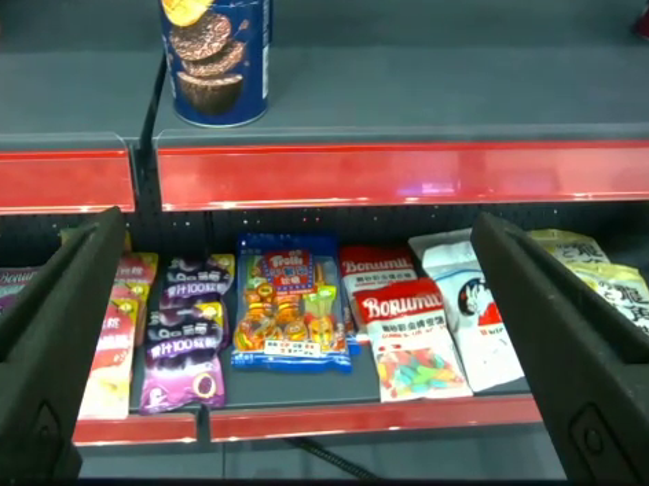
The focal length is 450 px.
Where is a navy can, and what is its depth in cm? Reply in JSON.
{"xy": [215, 21], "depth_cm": 24.9}
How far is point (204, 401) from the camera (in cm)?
57.5
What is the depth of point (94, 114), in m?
0.307
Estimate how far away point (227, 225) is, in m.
0.733
